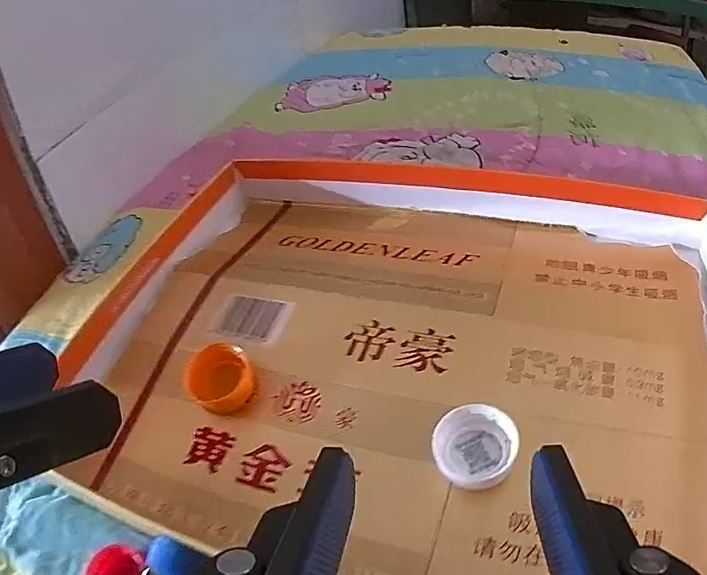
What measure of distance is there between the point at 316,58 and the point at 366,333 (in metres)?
0.51

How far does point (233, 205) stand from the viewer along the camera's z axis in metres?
0.34

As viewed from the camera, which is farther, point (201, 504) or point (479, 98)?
point (479, 98)

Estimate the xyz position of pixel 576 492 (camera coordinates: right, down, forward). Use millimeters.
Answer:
(43, 40, 91)

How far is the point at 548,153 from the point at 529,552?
288mm

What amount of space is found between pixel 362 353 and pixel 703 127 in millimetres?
372

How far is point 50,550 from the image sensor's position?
183 millimetres

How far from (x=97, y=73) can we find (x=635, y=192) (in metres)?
0.39

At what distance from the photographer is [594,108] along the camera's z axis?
412 mm

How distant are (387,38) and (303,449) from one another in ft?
2.04

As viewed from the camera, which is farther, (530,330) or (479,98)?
(479,98)

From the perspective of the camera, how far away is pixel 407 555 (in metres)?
0.16

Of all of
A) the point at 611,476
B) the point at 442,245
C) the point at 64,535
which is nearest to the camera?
the point at 611,476

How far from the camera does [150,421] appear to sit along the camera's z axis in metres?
0.23

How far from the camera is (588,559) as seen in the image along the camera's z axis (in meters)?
0.07

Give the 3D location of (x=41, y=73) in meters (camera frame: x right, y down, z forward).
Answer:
(-0.232, -0.155, 0.311)

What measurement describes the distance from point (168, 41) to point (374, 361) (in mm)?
379

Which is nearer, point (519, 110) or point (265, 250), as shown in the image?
point (265, 250)

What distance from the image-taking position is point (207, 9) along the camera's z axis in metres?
0.47

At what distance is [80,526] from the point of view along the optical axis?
19.0 centimetres

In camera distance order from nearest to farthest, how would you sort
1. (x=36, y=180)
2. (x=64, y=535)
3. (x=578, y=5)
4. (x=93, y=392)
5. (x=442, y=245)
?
(x=93, y=392) → (x=64, y=535) → (x=442, y=245) → (x=36, y=180) → (x=578, y=5)

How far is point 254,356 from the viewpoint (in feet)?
0.79

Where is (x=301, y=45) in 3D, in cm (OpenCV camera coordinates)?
(-8.0, -32.9, 66.6)
